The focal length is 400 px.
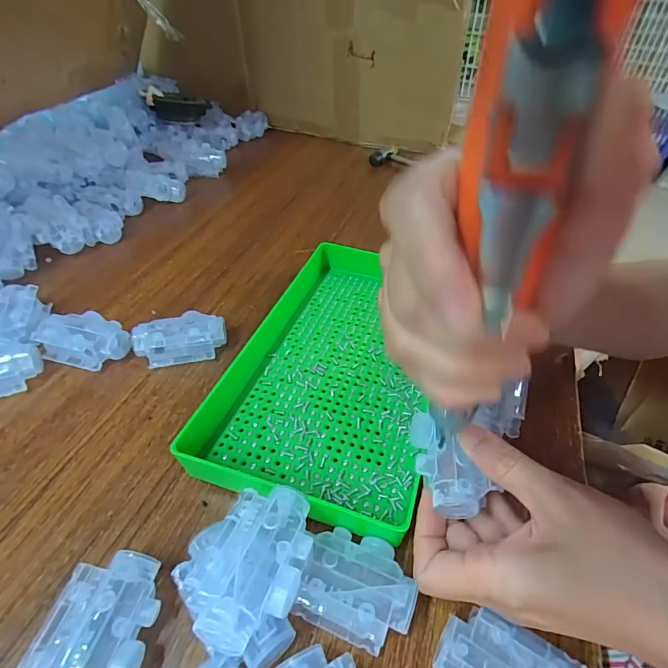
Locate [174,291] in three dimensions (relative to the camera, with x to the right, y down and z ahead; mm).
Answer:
(-157, -44, 416)

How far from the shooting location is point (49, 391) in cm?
33.2

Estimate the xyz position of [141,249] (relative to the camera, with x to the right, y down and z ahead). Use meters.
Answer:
(-0.212, -0.095, 0.465)

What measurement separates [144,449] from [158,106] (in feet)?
1.807

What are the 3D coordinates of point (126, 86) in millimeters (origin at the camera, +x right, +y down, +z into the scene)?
(-315, -380, 632)

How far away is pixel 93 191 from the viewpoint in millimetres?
505

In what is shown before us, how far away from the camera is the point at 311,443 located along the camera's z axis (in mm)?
280

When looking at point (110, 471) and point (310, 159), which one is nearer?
point (110, 471)

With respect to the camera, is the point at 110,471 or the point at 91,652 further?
the point at 110,471

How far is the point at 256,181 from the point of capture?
0.598m

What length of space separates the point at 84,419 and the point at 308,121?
0.559 m

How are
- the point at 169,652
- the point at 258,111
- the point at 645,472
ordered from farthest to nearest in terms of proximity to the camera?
the point at 258,111 → the point at 645,472 → the point at 169,652

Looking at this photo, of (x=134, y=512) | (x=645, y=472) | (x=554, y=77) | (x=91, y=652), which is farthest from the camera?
(x=645, y=472)

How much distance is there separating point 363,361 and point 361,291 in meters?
0.090

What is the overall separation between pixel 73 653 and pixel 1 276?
0.363 meters

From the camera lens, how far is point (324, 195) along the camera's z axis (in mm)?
550

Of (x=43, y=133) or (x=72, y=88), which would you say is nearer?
(x=43, y=133)

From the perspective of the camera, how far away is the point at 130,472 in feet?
0.932

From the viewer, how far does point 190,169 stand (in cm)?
58.1

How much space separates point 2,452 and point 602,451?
56.6 centimetres

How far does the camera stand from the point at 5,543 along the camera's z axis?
25.5cm

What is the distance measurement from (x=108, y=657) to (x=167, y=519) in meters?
0.072

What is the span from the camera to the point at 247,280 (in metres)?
0.429
